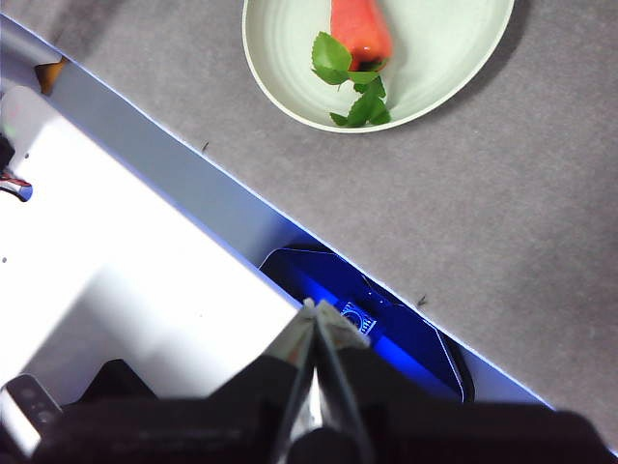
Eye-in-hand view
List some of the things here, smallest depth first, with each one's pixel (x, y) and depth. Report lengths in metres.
1. green leaf: [328, 52]; 0.272 m
2. green leaf: [333, 76]; 0.284 m
3. green leaf: [358, 77]; 0.294 m
4. red pepper: [360, 26]; 0.306 m
5. green leaf: [360, 111]; 0.311 m
6. green leaf: [379, 114]; 0.314 m
7. light green plate: [439, 45]; 0.318 m
8. green leaf: [341, 121]; 0.322 m

